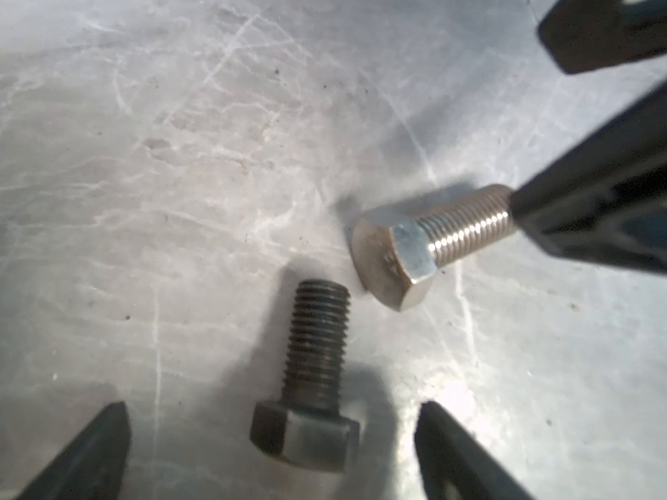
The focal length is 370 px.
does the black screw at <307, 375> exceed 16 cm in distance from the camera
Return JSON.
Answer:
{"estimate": false}
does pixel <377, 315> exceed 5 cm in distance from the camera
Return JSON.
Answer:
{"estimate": true}
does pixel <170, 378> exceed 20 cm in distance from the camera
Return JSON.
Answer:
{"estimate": false}
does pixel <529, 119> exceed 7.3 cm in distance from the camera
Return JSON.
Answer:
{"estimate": true}
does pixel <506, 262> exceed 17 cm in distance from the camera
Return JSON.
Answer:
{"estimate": false}
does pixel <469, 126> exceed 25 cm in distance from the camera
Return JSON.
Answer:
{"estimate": false}
